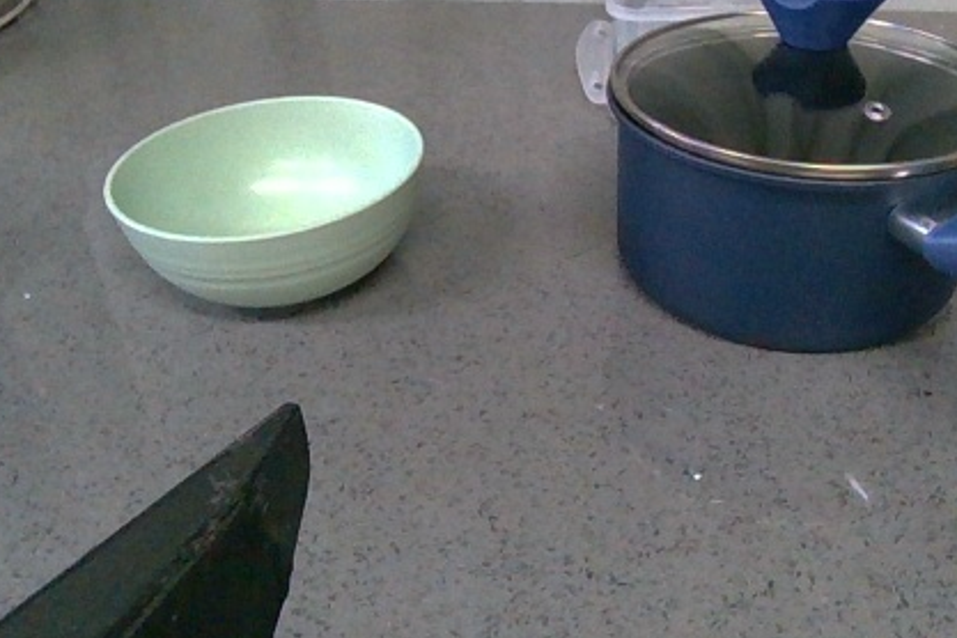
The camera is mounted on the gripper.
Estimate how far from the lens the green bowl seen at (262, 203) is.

45.1 centimeters

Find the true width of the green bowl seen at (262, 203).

12.3 centimeters

